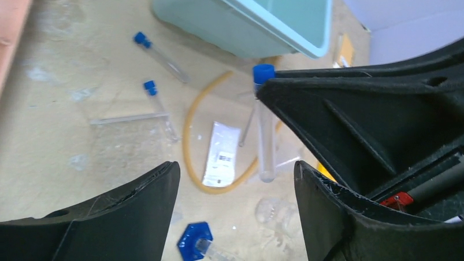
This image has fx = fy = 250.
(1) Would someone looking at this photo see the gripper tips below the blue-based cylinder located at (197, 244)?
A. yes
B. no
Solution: B
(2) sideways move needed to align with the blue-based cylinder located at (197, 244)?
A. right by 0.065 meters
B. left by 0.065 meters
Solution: B
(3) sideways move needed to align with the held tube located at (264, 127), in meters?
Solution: right by 0.019 meters
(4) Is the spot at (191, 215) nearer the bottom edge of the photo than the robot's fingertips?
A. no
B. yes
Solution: B
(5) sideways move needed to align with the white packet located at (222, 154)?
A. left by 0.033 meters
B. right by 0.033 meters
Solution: A
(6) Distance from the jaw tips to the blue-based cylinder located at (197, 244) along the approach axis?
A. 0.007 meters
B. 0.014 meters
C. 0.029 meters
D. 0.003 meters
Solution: C
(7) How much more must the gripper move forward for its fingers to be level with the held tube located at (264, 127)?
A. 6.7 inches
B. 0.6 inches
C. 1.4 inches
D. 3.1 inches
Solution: C
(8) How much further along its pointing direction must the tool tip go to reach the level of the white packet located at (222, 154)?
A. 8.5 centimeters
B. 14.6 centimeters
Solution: B
